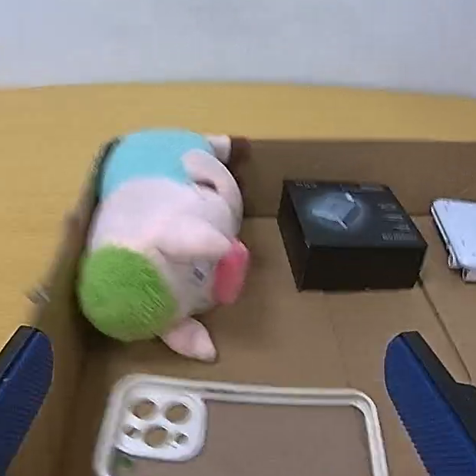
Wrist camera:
If this image were split down the middle into two tiles, which tile would lack the black carton seen at [349, 233], left or right?
=> Left
If I pad the canvas so the black carton seen at [349, 233] ends up centred, which side needs the extra padding, left or right?
=> Right
